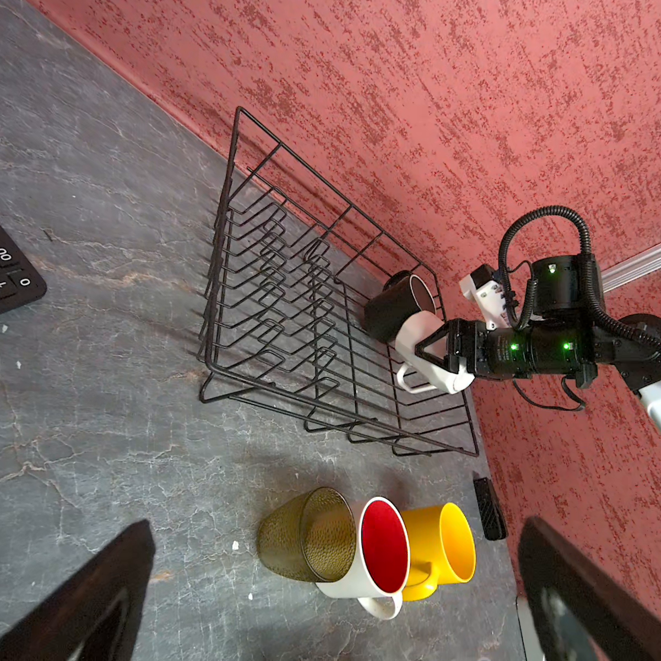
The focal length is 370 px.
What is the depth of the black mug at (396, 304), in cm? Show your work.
True size ≈ 12.8 cm
Opposite edges: (362, 327), (426, 286)
Size in the image = sqrt((426 - 362)^2 + (327 - 286)^2) = 76 px
Depth = focal length * true size / size in the image = 370 * 12.8 / 76 = 62.3 cm
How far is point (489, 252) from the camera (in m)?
0.794
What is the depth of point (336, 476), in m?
0.487
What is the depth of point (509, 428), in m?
0.905
